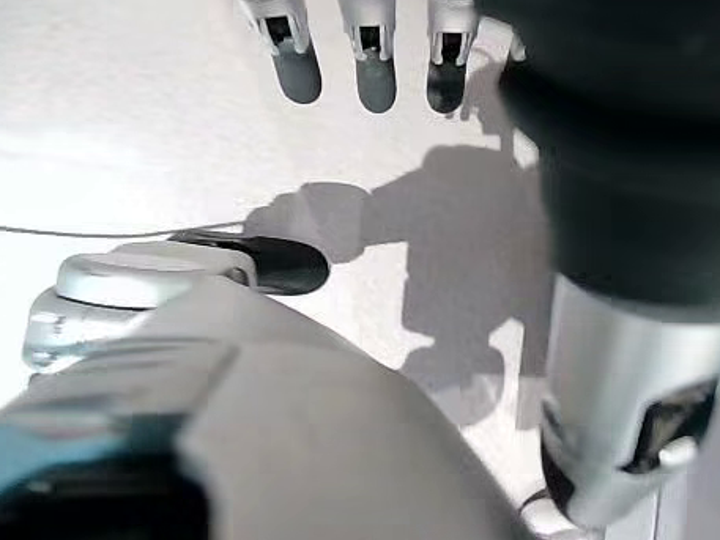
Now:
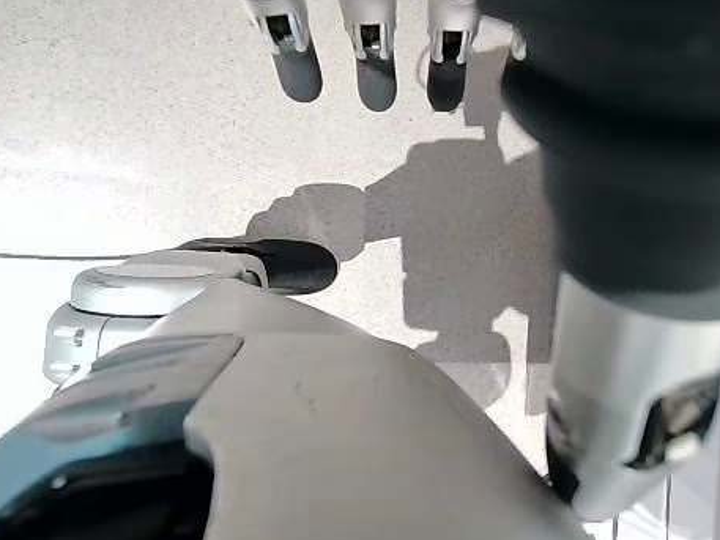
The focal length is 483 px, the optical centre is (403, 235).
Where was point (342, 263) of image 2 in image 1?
[334, 265]
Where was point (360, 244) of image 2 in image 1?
[355, 247]
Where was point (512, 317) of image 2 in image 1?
[508, 329]
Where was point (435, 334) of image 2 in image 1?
[431, 339]
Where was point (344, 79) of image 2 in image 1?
[343, 80]
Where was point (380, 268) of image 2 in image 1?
[374, 271]
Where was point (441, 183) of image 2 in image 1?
[441, 187]
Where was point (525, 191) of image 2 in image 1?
[526, 199]
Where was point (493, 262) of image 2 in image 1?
[491, 270]
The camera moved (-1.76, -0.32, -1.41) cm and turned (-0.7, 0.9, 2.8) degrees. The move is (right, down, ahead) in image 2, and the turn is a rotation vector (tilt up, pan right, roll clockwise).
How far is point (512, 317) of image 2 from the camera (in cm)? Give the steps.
Match in image 1: (508, 329)
Lens distortion: small
Without the rotation = (508, 329) rotated by (0.7, -0.9, -2.8) degrees = (504, 318)
Parallax in x = 504 - 512 = -8 px, too small to triangulate
Depth by eye: about 77.6 cm
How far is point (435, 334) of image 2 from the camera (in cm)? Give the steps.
Match in image 1: (431, 339)
Lens distortion: small
Without the rotation = (431, 339) rotated by (0.7, -0.9, -2.8) degrees = (428, 331)
Parallax in x = 428 - 435 = -7 px, too small to triangulate
Depth by eye: about 74.9 cm
